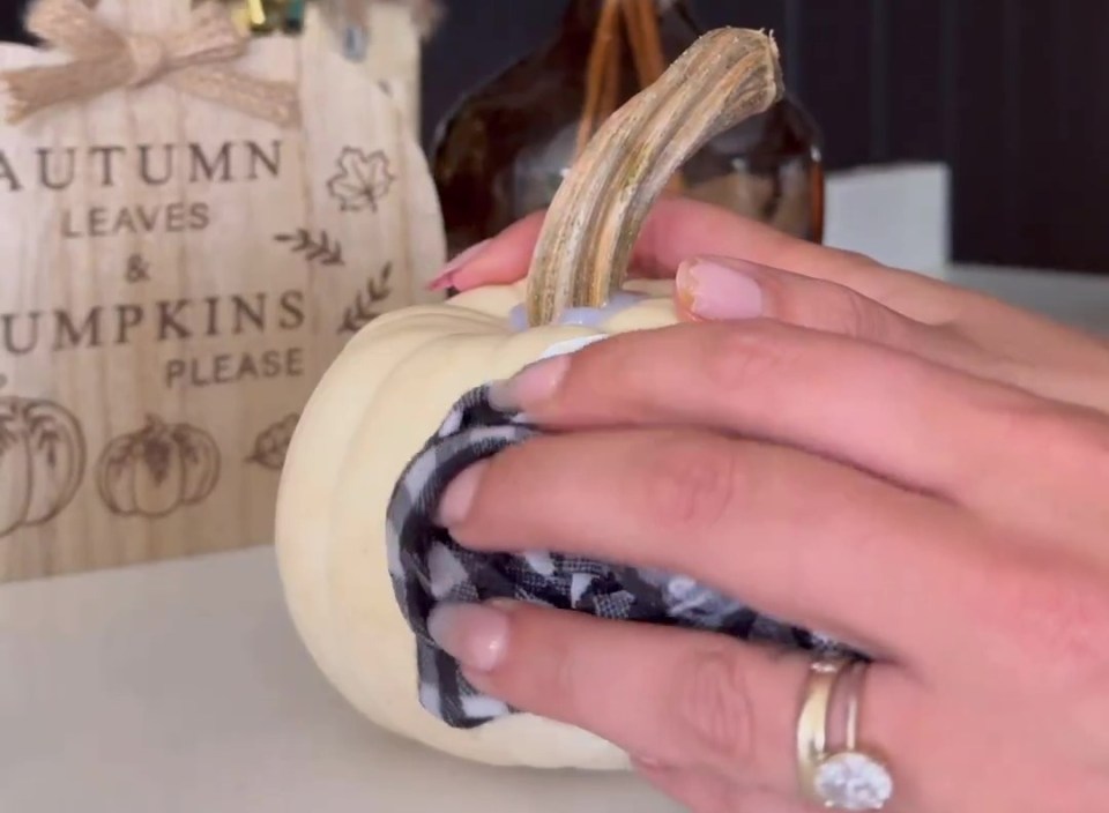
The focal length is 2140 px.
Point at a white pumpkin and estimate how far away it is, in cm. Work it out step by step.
Position in the image: (467, 358)
Edge pixels: (328, 676), (721, 29)
Size in pixels = sqrt((721 - 328)^2 + (676 - 29)^2) = 757 px
True size ≈ 14.6 cm
Depth = focal length * true size / size in pixels = 2140 * 14.6 / 757 = 41.3 cm
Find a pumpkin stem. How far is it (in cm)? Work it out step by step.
Position in the image: (642, 166)
Edge pixels: (529, 321), (756, 32)
Size in pixels = sqrt((756 - 529)^2 + (321 - 32)^2) = 367 px
True size ≈ 7.3 cm
Depth = focal length * true size / size in pixels = 2140 * 7.3 / 367 = 42.6 cm
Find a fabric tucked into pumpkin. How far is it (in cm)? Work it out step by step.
Position in the image: (526, 574)
Edge pixels: (391, 522), (834, 647)
Size in pixels = sqrt((834 - 391)^2 + (647 - 522)^2) = 460 px
True size ≈ 8.1 cm
Depth = focal length * true size / size in pixels = 2140 * 8.1 / 460 = 37.7 cm
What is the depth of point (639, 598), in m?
0.367
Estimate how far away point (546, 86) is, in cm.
60.4
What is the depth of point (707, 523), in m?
0.347
